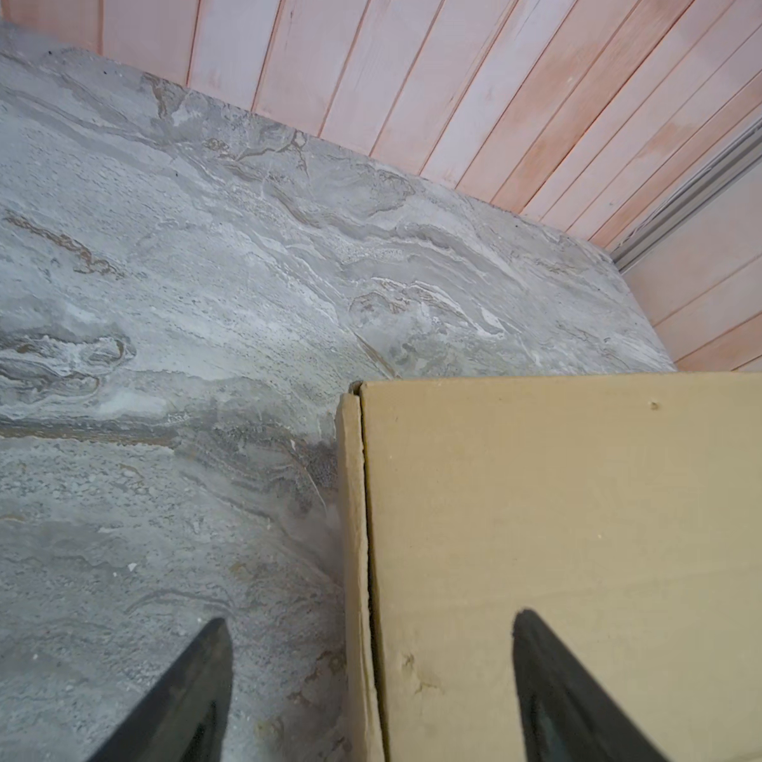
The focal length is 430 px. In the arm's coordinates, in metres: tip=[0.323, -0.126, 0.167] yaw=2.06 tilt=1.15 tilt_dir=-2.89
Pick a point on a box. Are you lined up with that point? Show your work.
Box: pixel (644, 506)
Where the gripper would land if lowered vertically: (218, 688)
Gap right in the picture ≈ 0.157 m
Gap up in the picture ≈ 0.063 m
Picture right, in the arm's axes = (cos(yaw), sin(yaw)) = (cos(2.06), sin(2.06)) = (-0.470, 0.883)
Picture up, in the arm's axes = (-sin(yaw), cos(yaw)) = (-0.883, -0.470)
Move = gap right × picture right + gap up × picture up = 0.157 × (-0.470, 0.883) + 0.063 × (-0.883, -0.470) = (-0.129, 0.109) m
Goal = tip + move = (0.323, -0.126) + (-0.129, 0.109) = (0.194, -0.017) m
Distance to move = √((-0.129)² + 0.109²) = 0.169 m
Lined up (within 0.02 m)? 0.169 ≥ 0.02, so no
